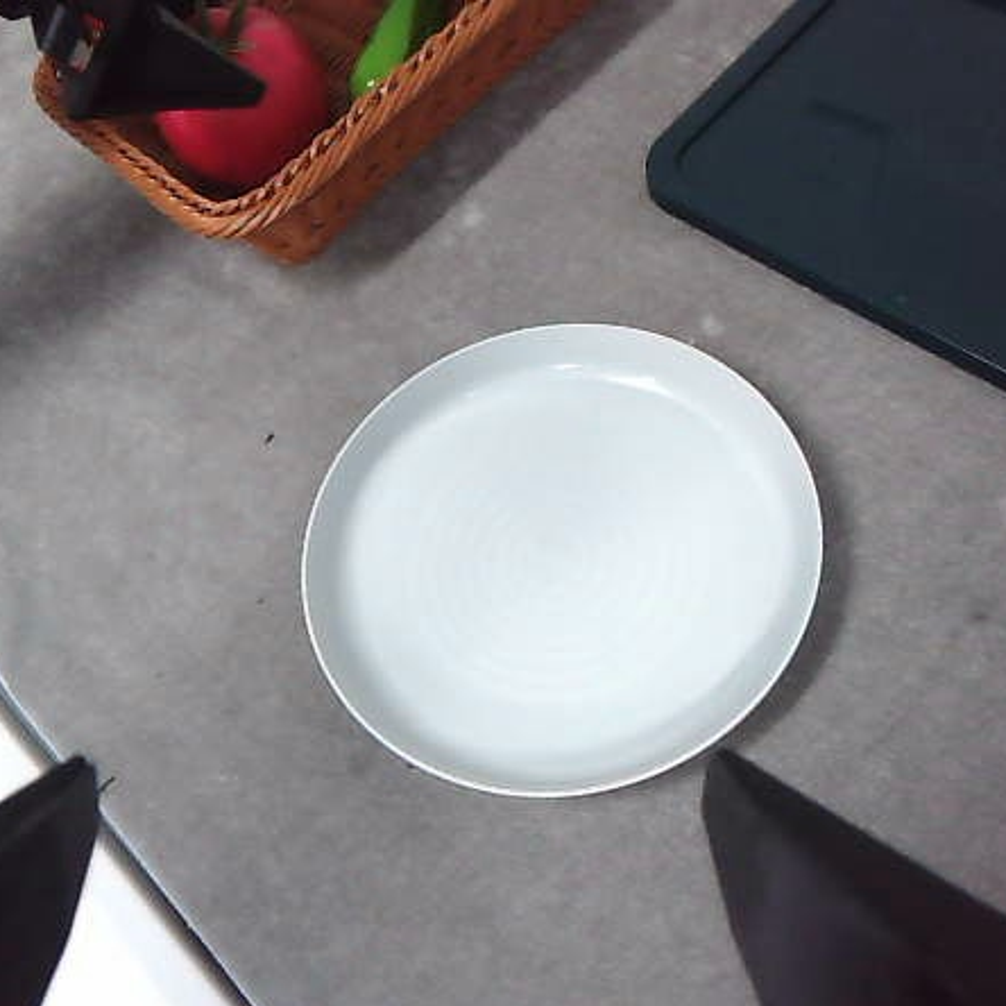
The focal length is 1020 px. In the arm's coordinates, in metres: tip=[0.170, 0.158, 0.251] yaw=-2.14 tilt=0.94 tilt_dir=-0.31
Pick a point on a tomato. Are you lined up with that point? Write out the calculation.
Tomato: pixel (250, 116)
Spot straight below the gripper: (638, 1001)
Gap right in the image ≈ -0.122 m
Gap up in the image ≈ 0.350 m
Image right, in the arm's axes = (cos(yaw), sin(yaw)) = (cos(-2.14), sin(-2.14)) = (-0.539, -0.842)
Image up, in the arm's axes = (-sin(yaw), cos(yaw)) = (0.842, -0.539)
Move = gap right * image right + gap up * image up = -0.122 * (-0.539, -0.842) + 0.350 * (0.842, -0.539) = (0.360, -0.086) m
Goal = tip + move = (0.170, 0.158) + (0.360, -0.086) = (0.530, 0.072) m
Distance to move = sqrt(0.360^2 + (-0.086)^2) = 0.370 m
Lined up (within 0.02 m)? 0.370 >= 0.02, so no
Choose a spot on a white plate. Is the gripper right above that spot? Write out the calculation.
White plate: pixel (565, 558)
Spot straight below the gripper: (638, 1001)
Gap right in the image ≈ -0.009 m
Gap up in the image ≈ 0.148 m
Image right, in the arm's axes = (cos(yaw), sin(yaw)) = (cos(-2.14), sin(-2.14)) = (-0.539, -0.842)
Image up, in the arm's axes = (-sin(yaw), cos(yaw)) = (0.842, -0.539)
Move = gap right * image right + gap up * image up = -0.009 * (-0.539, -0.842) + 0.148 * (0.842, -0.539) = (0.129, -0.072) m
Goal = tip + move = (0.170, 0.158) + (0.129, -0.072) = (0.299, 0.086) m
Distance to move = sqrt(0.129^2 + (-0.072)^2) = 0.148 m
Lined up (within 0.02 m)? 0.148 >= 0.02, so no
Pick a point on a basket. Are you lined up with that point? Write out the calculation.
Basket: pixel (336, 171)
Spot straight below the gripper: (638, 1001)
Gap right in the image ≈ -0.082 m
Gap up in the image ≈ 0.310 m
Image right, in the arm's axes = (cos(yaw), sin(yaw)) = (cos(-2.14), sin(-2.14)) = (-0.539, -0.842)
Image up, in the arm's axes = (-sin(yaw), cos(yaw)) = (0.842, -0.539)
Move = gap right * image right + gap up * image up = -0.082 * (-0.539, -0.842) + 0.310 * (0.842, -0.539) = (0.305, -0.098) m
Goal = tip + move = (0.170, 0.158) + (0.305, -0.098) = (0.475, 0.060) m
Distance to move = sqrt(0.305^2 + (-0.098)^2) = 0.320 m
Lined up (within 0.02 m)? 0.320 >= 0.02, so no
